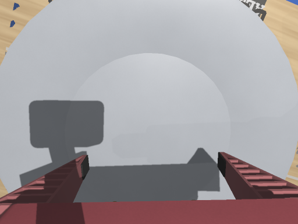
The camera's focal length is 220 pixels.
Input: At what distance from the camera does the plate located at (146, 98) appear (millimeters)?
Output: It's about 185 mm away.
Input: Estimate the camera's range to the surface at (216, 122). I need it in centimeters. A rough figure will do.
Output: About 19 cm.
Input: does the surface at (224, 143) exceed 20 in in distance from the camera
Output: No.
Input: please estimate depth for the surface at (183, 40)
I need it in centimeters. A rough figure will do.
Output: About 17 cm.
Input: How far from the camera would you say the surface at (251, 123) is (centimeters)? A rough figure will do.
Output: The camera is 19 cm from the surface at (251, 123).
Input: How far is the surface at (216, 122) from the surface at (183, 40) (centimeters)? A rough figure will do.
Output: About 8 cm, straight-line.
